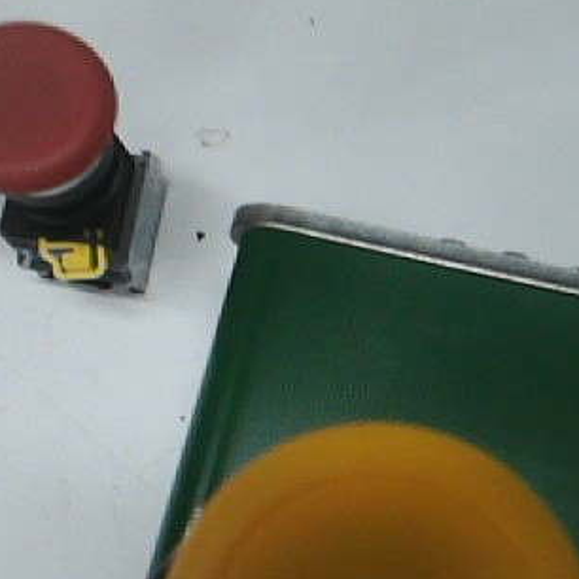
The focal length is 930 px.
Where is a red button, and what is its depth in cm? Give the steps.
Pixel: (21, 99)
Endpoints: (21, 23), (21, 193)
Size in the image = 193 - 23 = 170 px
True size ≈ 3.7 cm
Depth = focal length × true size / size in the image = 930 × 3.7 / 170 = 20.2 cm
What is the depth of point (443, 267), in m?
0.19
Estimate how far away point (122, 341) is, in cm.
25.5
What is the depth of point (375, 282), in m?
0.19
